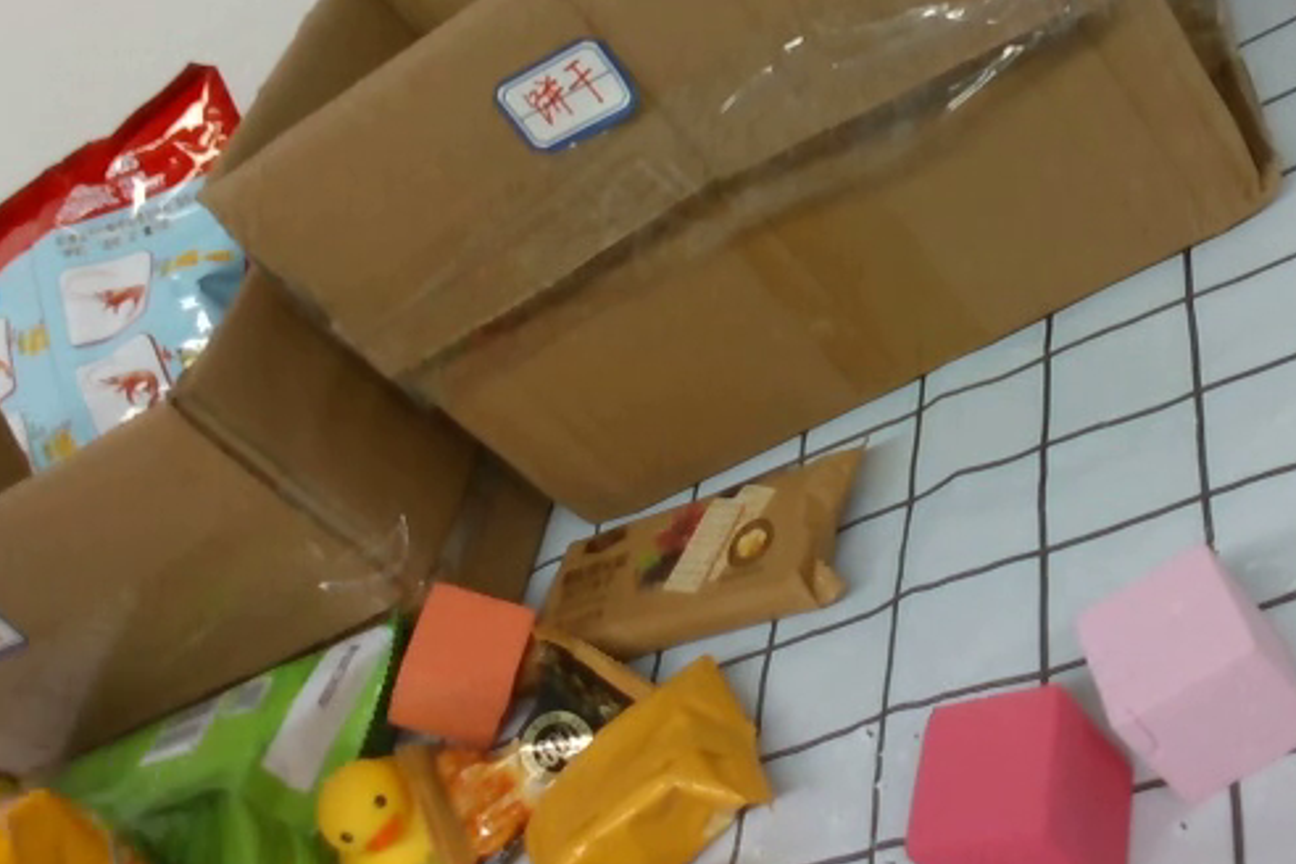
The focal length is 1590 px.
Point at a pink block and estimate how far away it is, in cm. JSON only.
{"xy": [1194, 662], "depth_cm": 34.3}
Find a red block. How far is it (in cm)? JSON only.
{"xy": [1020, 804], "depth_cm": 34.3}
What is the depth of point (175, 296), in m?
0.564
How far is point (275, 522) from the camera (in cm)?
52.4
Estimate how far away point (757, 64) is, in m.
0.437
